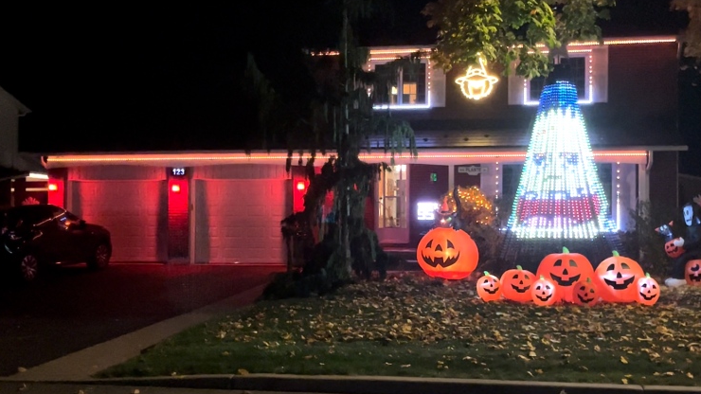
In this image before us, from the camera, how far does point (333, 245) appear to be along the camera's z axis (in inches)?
554

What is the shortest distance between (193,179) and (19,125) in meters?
8.21

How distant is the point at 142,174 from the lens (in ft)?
65.9

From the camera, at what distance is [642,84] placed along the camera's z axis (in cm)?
1842

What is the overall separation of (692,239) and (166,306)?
8289 millimetres

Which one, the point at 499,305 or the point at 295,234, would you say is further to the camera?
the point at 295,234

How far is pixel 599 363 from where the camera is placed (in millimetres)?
8273

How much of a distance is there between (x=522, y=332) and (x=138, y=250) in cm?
1249

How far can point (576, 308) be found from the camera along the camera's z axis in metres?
11.6

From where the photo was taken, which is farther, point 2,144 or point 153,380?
point 2,144

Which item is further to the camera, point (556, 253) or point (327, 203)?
point (327, 203)

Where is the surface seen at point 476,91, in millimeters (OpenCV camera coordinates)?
(2751, -2296, 18925)

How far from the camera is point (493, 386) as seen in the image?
7.55 m

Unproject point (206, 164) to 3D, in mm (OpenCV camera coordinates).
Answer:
(-3207, -730, 19654)

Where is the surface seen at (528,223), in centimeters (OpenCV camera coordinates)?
(279, 41, 1365)

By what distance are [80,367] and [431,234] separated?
6.92m

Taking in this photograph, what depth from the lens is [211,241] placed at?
19981mm

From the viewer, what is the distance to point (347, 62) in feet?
46.5

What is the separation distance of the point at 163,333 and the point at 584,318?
5.19 m

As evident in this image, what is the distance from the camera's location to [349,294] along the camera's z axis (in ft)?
43.9

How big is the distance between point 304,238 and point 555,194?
4.35m

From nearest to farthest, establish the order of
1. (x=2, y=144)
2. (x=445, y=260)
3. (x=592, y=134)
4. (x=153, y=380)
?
(x=153, y=380) < (x=445, y=260) < (x=592, y=134) < (x=2, y=144)

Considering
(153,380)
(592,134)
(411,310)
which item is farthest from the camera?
(592,134)
